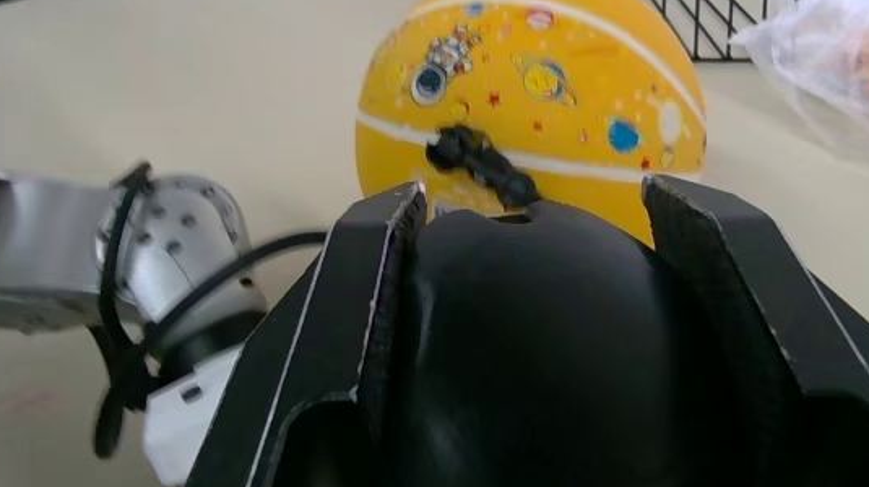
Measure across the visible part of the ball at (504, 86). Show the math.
Actual span: about 16.6 cm
Opposite edges: (369, 63), (705, 121)
Apparent span = sqrt((705 - 369)^2 + (121 - 63)^2) = 341 px
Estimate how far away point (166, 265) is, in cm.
25.6
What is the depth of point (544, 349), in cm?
6.5
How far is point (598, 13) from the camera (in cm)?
28.3
